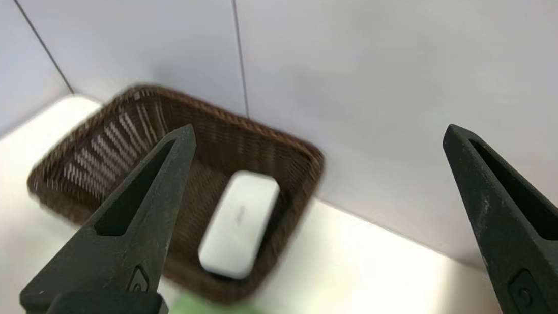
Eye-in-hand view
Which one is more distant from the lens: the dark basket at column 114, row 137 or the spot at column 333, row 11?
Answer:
The dark basket at column 114, row 137.
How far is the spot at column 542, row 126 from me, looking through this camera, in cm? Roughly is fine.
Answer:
25 centimetres.
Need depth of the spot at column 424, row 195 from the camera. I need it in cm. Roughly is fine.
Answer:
36 centimetres.
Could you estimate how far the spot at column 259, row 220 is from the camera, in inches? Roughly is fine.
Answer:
15 inches.
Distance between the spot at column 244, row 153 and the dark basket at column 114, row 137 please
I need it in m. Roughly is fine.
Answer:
0.18 metres.
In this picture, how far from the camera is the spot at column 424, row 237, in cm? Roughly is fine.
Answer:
41 centimetres.
